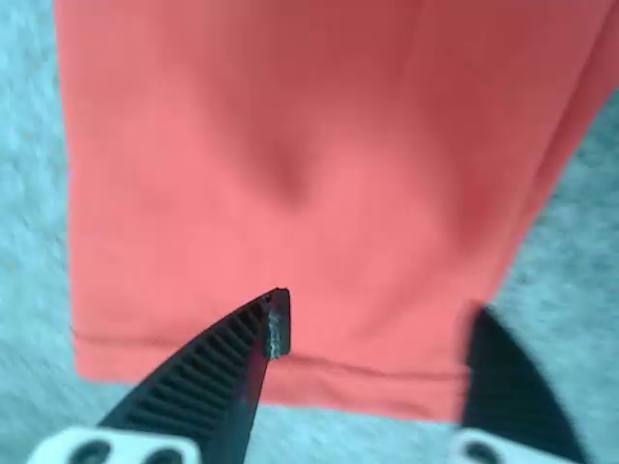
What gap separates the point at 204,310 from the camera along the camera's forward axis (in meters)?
0.182

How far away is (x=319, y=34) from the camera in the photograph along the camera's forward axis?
137 millimetres

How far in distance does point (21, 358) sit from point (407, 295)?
0.575 feet

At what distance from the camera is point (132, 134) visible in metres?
0.154

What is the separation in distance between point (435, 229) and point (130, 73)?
0.119m

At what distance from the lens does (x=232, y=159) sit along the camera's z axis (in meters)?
0.155

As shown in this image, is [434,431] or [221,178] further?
[434,431]

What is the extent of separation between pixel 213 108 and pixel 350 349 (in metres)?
0.110

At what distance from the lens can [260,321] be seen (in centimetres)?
11.6

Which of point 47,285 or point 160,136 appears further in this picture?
point 47,285

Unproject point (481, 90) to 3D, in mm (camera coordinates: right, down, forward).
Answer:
(52, -46, 141)

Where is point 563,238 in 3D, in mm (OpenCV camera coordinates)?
(89, 2, 159)

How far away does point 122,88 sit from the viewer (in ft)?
0.485

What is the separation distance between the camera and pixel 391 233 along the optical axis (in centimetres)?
16.3

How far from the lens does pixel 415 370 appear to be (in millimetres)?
187

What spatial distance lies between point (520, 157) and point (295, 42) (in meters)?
0.084

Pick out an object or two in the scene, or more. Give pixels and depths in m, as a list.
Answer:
- red shirt (291, 144): 0.152 m

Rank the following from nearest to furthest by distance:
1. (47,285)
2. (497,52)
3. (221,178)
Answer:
(497,52) → (221,178) → (47,285)
